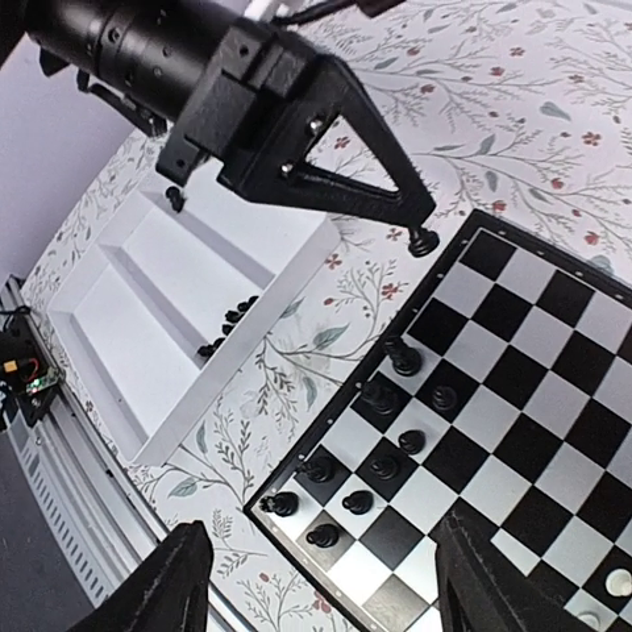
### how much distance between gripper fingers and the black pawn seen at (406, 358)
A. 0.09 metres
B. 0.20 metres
B

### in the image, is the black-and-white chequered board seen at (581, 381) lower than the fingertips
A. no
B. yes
A

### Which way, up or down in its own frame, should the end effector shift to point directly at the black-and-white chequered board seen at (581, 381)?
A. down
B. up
A

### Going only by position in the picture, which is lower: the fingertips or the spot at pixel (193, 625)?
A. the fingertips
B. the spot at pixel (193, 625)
B

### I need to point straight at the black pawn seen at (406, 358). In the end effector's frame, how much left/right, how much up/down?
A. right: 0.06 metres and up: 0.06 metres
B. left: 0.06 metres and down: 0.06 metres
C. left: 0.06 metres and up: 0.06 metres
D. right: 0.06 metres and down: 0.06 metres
D

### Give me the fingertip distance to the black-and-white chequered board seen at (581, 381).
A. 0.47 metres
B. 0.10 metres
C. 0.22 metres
C

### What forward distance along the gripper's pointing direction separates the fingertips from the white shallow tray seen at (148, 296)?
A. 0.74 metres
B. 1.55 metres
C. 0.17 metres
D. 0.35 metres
D

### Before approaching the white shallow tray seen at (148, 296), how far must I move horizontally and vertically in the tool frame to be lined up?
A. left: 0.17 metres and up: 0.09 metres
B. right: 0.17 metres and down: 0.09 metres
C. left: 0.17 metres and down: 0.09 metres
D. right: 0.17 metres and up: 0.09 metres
C

